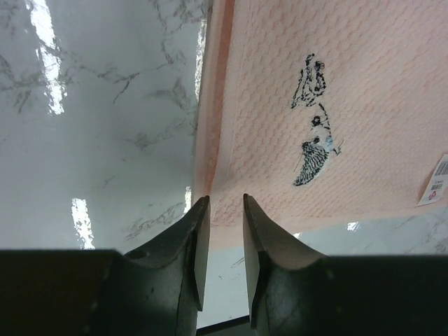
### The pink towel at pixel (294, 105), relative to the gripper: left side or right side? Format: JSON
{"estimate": "right"}

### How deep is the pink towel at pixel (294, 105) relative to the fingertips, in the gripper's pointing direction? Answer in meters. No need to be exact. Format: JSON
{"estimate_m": 0.04}

